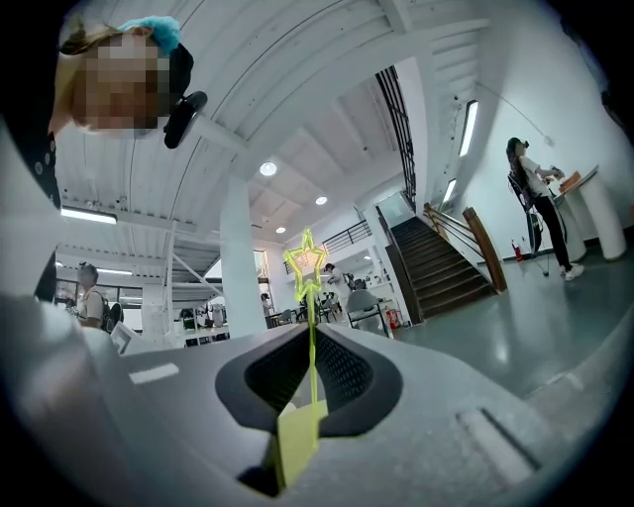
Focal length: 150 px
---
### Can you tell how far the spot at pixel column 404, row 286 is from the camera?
It's 2.05 metres away.

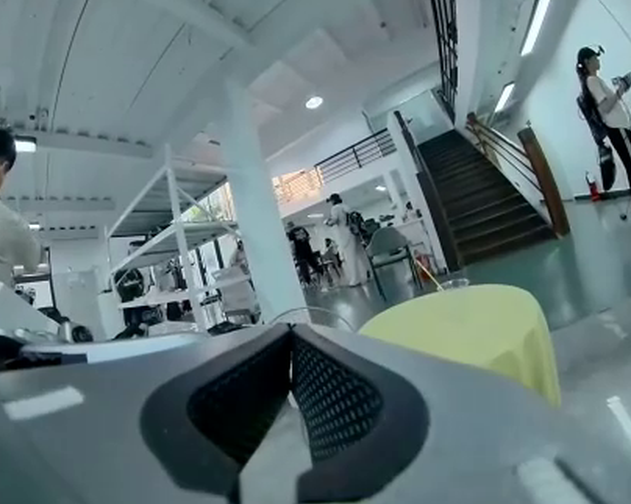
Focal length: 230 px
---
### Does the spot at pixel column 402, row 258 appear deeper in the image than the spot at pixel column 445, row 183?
no

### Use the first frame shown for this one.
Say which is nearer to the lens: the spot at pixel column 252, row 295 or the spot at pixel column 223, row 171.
Closer: the spot at pixel column 252, row 295

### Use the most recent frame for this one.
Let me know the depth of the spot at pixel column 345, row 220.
Roughly 4.12 metres from the viewpoint.

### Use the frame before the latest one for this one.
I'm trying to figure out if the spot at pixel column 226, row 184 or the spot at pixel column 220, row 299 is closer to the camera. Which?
The spot at pixel column 226, row 184 is closer to the camera.

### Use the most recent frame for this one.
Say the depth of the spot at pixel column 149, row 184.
About 1.44 metres from the camera.

